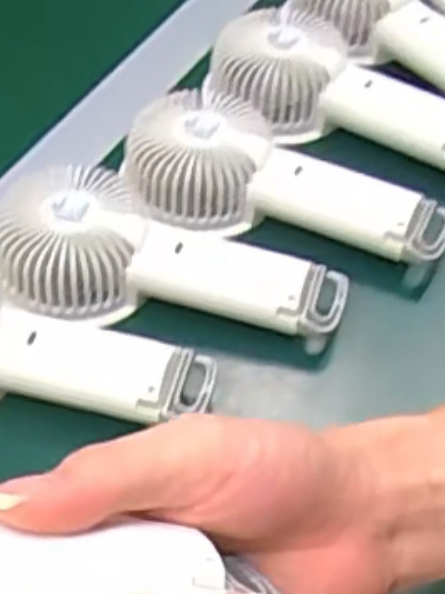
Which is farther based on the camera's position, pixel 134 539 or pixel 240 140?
pixel 240 140

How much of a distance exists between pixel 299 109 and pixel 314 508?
337mm

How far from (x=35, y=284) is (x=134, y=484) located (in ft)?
0.81

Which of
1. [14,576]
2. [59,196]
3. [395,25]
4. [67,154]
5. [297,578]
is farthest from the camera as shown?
[67,154]

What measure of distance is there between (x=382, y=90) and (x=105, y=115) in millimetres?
277

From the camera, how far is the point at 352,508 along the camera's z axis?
0.27m

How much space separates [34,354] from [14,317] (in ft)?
0.07

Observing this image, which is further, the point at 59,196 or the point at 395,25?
the point at 395,25

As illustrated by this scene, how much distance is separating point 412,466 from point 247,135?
0.25 meters

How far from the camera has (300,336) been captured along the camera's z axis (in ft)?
1.53

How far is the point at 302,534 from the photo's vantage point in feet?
0.85

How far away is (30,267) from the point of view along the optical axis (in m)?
0.45

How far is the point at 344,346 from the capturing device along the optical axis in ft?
1.55

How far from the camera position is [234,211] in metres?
0.51

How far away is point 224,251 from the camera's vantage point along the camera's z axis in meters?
0.47

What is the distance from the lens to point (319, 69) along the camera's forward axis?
0.55 metres

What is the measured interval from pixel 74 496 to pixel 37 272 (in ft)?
0.82

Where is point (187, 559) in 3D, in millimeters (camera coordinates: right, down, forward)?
(-9, 66, 229)

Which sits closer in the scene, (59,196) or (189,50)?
(59,196)

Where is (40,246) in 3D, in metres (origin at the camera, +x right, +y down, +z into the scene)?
(-0.088, -0.024, 0.450)

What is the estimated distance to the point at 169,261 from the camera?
18.04 inches

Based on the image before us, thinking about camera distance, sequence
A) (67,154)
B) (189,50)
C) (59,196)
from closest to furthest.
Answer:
(59,196), (189,50), (67,154)

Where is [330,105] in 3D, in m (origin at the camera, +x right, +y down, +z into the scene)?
(0.061, -0.108, 0.548)
